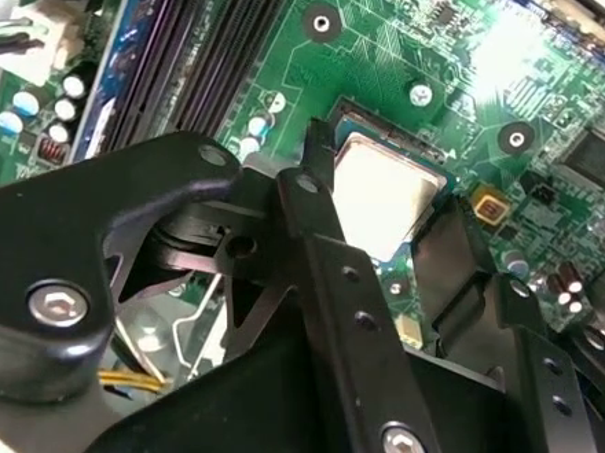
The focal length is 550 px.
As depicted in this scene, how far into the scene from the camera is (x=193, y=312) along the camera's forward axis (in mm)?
236

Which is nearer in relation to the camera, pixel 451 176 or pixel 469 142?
pixel 451 176

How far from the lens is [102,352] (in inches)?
2.63

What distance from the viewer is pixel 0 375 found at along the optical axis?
0.06 meters

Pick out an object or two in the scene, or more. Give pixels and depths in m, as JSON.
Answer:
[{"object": "cpu", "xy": [378, 181], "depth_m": 0.155}]

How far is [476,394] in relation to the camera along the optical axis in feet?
0.28

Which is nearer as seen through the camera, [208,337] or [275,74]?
[275,74]

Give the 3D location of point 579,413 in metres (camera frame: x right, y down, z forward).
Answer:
(0.044, 0.030, 0.083)

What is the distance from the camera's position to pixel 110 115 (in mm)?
171

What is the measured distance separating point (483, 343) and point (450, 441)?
37 millimetres

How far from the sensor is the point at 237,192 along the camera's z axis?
0.366 feet

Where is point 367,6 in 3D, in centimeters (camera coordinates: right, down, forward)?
(2.0, -6.6, 16.0)

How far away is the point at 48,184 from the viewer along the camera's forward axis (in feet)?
0.27

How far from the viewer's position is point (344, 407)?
6.5 cm

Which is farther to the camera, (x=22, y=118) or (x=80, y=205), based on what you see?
(x=22, y=118)

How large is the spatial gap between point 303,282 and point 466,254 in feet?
0.20

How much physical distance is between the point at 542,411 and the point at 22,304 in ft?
0.24
